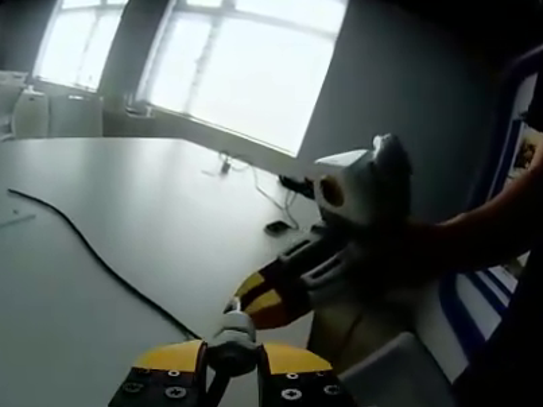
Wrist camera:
1. what is distance of pixel (221, 24) to the camera
(in m) Reply in plain English.
2.46 meters, roughly.
2. Check which of pixel (166, 179) and pixel (321, 34) is farther from the camera. Reply in plain English.
Pixel (321, 34) sits farther back.
3. Estimate the camera's range to the gland at (233, 338). (in m) Reply in plain English.
Roughly 0.11 meters.
4. What is the distance between the camera and pixel (342, 24)? (in m) Reply in plain English.
I'd estimate 2.11 meters.
5. Measure how much further back pixel (356, 73) is relative to pixel (377, 394). (in m) Reply in plain English.
It's 1.91 meters farther away.
6. How long would a straight line from the gland at (233, 338) to pixel (0, 189) be? (in m) Reply in plain English.
They're about 0.72 meters apart.
7. Please give distance of pixel (356, 73) from pixel (166, 179). (in m) Reply in plain English.
About 1.91 meters, straight-line.
8. How far from pixel (342, 24) is pixel (321, 34)? (in m) Reply in plain English.
0.23 meters
